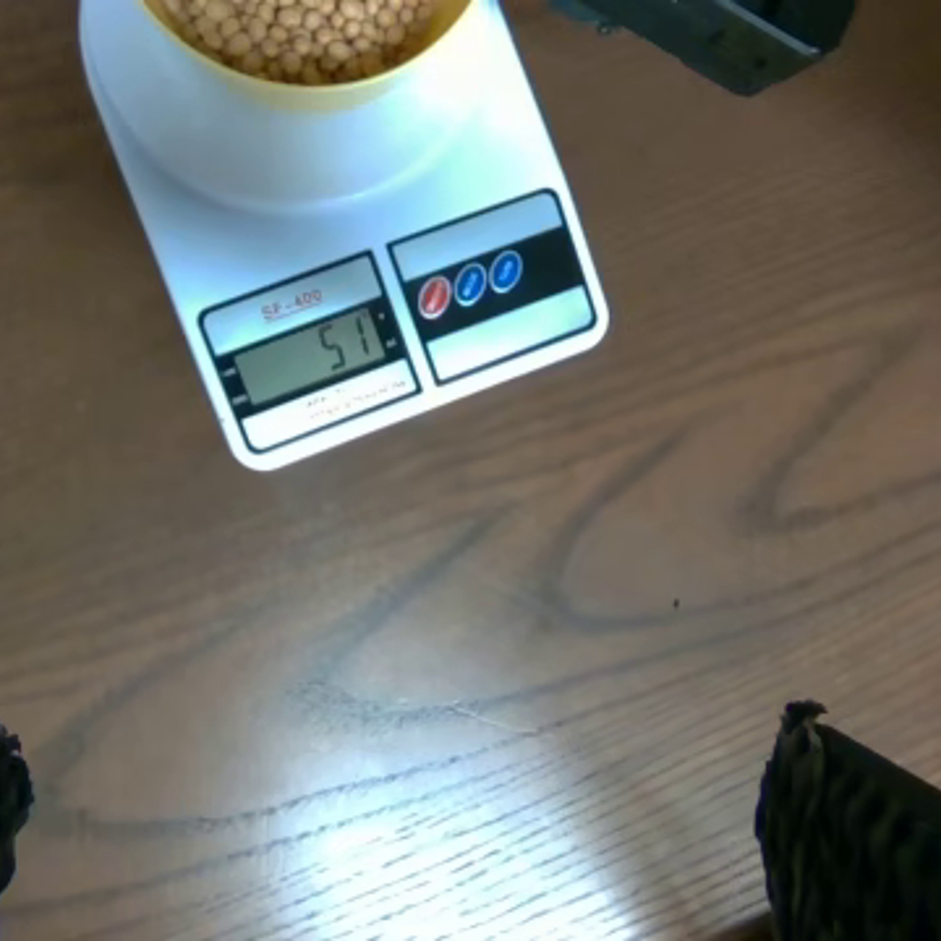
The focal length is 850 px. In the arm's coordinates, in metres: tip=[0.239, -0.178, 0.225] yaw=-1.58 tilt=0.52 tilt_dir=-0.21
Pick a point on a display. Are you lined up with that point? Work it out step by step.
Display: pixel (317, 351)
Spot straight below the gripper: (326, 590)
Offset right in the picture ≈ -0.006 m
Offset up in the picture ≈ 0.088 m
Picture right, in the arm's axes = (cos(yaw), sin(yaw)) = (cos(-1.58), sin(-1.58)) = (-0.009, -1.000)
Picture up, in the arm's axes = (-sin(yaw), cos(yaw)) = (1.000, -0.009)
Move = offset right × picture right + offset up × picture up = -0.006 × (-0.009, -1.000) + 0.088 × (1.000, -0.009) = (0.088, 0.005) m
Goal = tip + move = (0.239, -0.178) + (0.088, 0.005) = (0.327, -0.173) m
Length of the move = √(0.088² + 0.005²) = 0.088 m
Lined up (within 0.02 m)? 0.088 ≥ 0.02, so no
